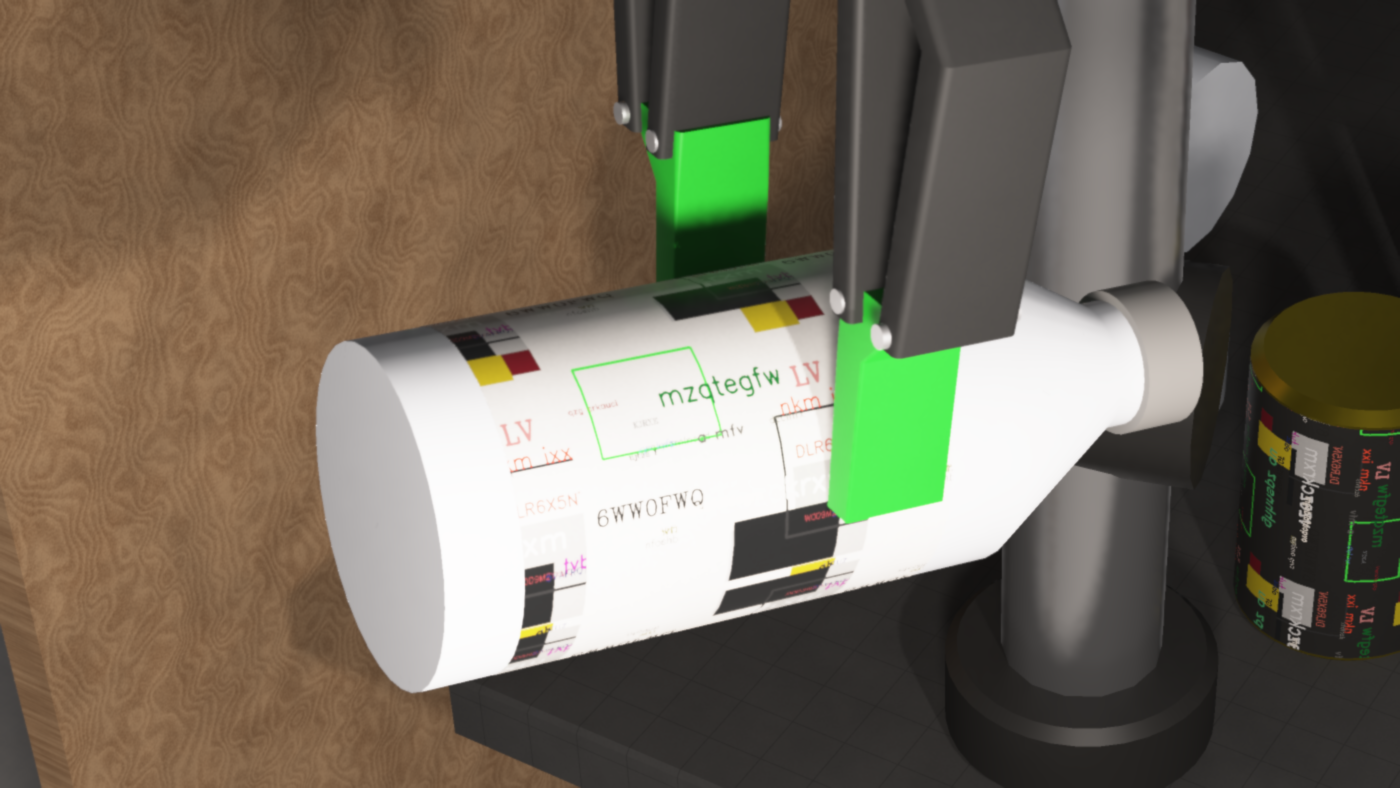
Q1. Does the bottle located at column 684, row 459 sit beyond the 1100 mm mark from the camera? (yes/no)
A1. no

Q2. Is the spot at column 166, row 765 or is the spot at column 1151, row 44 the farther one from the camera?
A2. spot at column 166, row 765

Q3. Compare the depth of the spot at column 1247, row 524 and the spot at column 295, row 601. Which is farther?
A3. spot at column 295, row 601

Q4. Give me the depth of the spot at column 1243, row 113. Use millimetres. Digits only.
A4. 1115

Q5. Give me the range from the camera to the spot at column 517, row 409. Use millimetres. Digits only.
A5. 551

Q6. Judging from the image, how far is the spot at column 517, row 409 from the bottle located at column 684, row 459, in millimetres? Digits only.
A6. 32

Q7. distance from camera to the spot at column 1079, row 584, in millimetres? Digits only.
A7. 982

